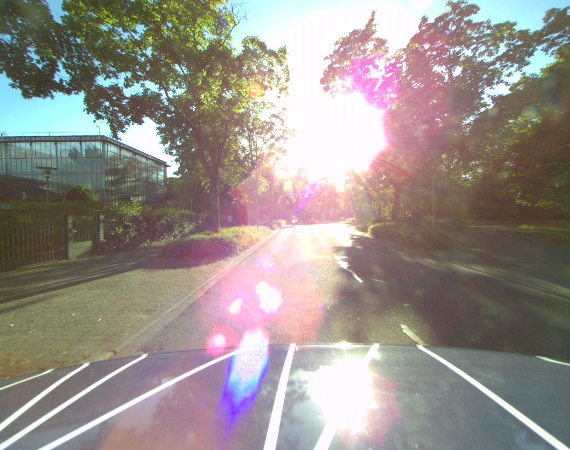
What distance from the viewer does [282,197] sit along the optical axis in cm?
6414

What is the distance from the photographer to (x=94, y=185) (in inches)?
1354

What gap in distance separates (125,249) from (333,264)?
939 centimetres

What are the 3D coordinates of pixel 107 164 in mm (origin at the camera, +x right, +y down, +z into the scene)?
(-22186, -7589, 31604)

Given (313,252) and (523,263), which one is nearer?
(523,263)

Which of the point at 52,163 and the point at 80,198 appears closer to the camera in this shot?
the point at 80,198

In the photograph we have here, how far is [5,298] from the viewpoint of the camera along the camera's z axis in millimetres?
5275

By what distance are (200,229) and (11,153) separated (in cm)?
3081

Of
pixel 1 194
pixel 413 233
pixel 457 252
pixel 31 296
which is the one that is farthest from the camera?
pixel 1 194

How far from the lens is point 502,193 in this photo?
34.4 m

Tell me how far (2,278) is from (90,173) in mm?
30837

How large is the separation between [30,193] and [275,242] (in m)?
27.2

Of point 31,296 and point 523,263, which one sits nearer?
point 31,296

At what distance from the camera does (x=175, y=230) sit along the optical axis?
15876 mm

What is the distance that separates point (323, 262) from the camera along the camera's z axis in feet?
27.4

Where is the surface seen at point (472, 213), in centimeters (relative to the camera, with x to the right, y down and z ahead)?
(2869, -179, 3656)

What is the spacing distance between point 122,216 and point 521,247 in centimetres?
1733

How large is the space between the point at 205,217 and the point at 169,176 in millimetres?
40648

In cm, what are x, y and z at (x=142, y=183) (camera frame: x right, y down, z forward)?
(-2218, -651, 3933)

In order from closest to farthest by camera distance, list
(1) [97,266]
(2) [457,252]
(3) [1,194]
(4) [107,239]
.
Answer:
1. (1) [97,266]
2. (2) [457,252]
3. (4) [107,239]
4. (3) [1,194]

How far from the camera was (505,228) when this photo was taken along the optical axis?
725 inches

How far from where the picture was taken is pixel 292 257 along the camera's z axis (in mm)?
10076

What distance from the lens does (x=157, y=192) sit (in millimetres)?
43082
